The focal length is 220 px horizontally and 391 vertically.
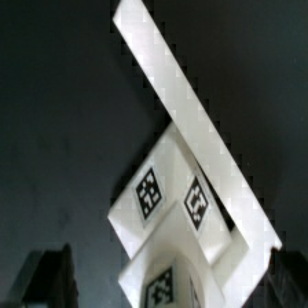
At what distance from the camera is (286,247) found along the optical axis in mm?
218

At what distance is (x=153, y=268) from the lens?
0.146 m

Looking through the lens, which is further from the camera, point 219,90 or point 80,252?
point 80,252

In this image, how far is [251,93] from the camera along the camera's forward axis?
0.197 meters

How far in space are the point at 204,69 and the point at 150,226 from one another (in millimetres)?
92

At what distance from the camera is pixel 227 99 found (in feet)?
0.650

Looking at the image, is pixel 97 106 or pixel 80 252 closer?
pixel 97 106

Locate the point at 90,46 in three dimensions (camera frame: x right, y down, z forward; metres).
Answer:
(-0.059, -0.053, 0.195)

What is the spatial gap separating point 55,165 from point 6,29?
81 mm

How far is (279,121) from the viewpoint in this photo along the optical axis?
199 millimetres

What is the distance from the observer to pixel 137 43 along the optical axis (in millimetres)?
164

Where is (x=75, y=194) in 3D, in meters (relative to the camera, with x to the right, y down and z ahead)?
(-0.082, 0.024, 0.219)

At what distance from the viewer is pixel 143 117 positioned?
204 millimetres

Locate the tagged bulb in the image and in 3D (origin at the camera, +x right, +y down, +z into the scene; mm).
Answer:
(165, 282), at (6, 45, 132)

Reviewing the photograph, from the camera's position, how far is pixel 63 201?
22.1 centimetres

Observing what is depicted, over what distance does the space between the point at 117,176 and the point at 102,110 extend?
0.039m

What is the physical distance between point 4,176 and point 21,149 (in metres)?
0.026
